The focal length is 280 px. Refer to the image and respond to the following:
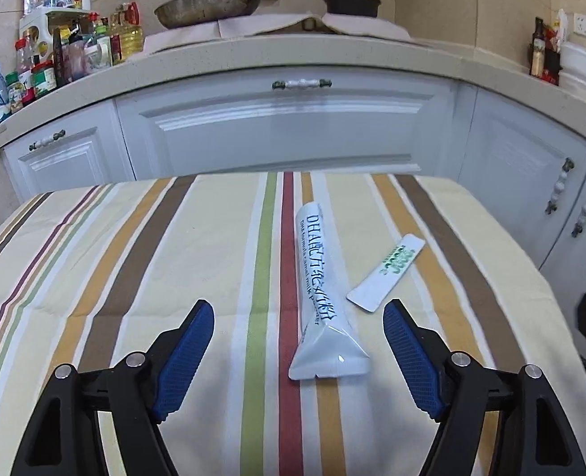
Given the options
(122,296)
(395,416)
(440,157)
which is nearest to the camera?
(395,416)

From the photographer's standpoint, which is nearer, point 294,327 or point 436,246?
point 294,327

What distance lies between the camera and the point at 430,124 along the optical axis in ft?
1.944

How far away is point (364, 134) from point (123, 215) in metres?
0.517

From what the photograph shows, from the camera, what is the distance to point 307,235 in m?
0.190

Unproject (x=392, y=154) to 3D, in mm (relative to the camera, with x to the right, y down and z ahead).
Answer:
(247, -208, 636)

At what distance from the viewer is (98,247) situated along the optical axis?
23.5 centimetres

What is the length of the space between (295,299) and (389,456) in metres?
0.121

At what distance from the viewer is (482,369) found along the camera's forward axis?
0.205ft

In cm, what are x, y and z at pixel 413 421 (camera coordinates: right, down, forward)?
(6.5, 10.0, 11.5)

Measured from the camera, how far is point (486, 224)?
24.8cm

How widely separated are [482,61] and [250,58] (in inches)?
25.67

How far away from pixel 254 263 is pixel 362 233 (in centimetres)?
9.8

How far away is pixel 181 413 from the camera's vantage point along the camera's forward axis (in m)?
0.124

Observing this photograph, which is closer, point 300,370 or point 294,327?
point 300,370

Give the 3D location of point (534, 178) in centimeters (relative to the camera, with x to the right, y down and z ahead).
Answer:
(48.1, -11.7, 38.4)

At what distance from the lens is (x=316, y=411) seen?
0.415ft

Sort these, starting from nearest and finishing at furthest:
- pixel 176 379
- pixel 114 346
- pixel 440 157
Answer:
pixel 176 379 < pixel 114 346 < pixel 440 157

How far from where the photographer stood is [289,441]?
0.114 m

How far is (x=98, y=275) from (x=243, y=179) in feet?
0.660

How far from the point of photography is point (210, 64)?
1.382ft

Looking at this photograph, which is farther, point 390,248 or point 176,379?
point 390,248

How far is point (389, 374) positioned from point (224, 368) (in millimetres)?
97
